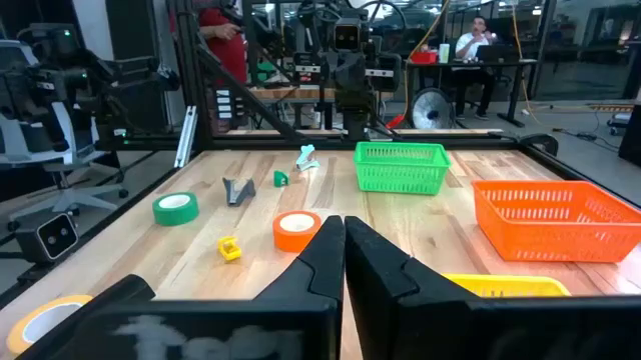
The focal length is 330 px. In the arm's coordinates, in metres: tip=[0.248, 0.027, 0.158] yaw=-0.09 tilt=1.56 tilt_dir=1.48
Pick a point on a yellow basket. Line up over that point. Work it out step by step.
Yellow basket: pixel (488, 285)
Where the gripper would land: below the picture
Error right in the picture ≈ 0.115 m
Error up in the picture ≈ 0.113 m
Picture right, in the arm's axes = (cos(yaw), sin(yaw)) = (cos(-0.09), sin(-0.09)) = (0.996, -0.090)
Picture up, in the arm's axes = (-sin(yaw), cos(yaw)) = (0.090, 0.996)
Move = error right × picture right + error up × picture up = 0.115 × (0.996, -0.090) + 0.113 × (0.090, 0.996) = (0.125, 0.102) m
New position = tip + move = (0.248, 0.027) + (0.125, 0.102) = (0.373, 0.129) m
Distance to move = √(0.125² + 0.102²) = 0.161 m
Lined up before the move (within 0.02 m)? 0.161 ≥ 0.02, so no
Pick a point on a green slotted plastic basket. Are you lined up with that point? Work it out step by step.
Green slotted plastic basket: pixel (399, 166)
Where the gripper would land: below the picture
Error right in the picture ≈ 0.107 m
Error up in the picture ≈ 0.386 m
Picture right, in the arm's axes = (cos(yaw), sin(yaw)) = (cos(-0.09), sin(-0.09)) = (0.996, -0.090)
Picture up, in the arm's axes = (-sin(yaw), cos(yaw)) = (0.090, 0.996)
Move = error right × picture right + error up × picture up = 0.107 × (0.996, -0.090) + 0.386 × (0.090, 0.996) = (0.141, 0.375) m
New position = tip + move = (0.248, 0.027) + (0.141, 0.375) = (0.389, 0.402) m
Distance to move = √(0.141² + 0.375²) = 0.401 m
Lined up (within 0.02 m)? 0.401 ≥ 0.02, so no
